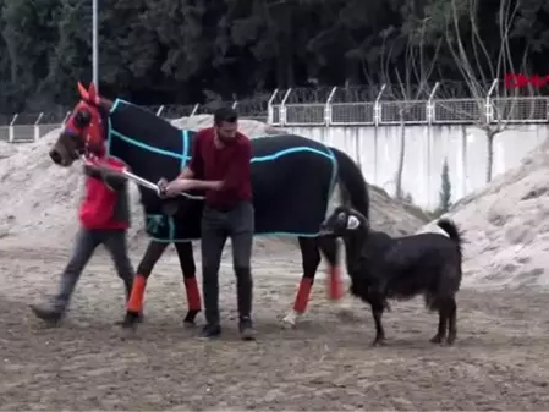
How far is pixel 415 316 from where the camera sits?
12366mm

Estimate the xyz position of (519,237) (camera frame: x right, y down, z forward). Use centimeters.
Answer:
(309, 40, 1718)

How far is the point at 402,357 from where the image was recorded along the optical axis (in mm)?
9166

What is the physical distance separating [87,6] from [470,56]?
61.5 ft

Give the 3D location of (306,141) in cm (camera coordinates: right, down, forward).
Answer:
(27, -56, 1178)

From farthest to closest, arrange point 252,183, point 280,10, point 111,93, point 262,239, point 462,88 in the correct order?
1. point 111,93
2. point 280,10
3. point 462,88
4. point 262,239
5. point 252,183

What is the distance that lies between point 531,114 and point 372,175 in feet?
19.2

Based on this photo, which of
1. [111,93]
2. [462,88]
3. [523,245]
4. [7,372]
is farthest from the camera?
[111,93]

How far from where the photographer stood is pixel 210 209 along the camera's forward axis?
34.2ft

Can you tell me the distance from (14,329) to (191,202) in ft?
5.69

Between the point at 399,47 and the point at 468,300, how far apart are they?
2872 centimetres

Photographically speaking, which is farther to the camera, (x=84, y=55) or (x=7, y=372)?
(x=84, y=55)

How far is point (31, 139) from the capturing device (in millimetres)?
48223

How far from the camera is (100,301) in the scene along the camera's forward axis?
513 inches

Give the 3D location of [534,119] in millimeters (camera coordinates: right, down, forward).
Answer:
(5929, -1977, 31003)

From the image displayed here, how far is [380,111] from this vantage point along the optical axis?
35480 mm

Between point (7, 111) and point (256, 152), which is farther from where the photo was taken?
point (7, 111)

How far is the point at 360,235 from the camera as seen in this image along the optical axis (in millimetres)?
10113

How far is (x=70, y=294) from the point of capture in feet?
36.5

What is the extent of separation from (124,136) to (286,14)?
3569 centimetres

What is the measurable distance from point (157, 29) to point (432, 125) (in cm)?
1878

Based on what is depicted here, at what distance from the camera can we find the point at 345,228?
33.2 feet
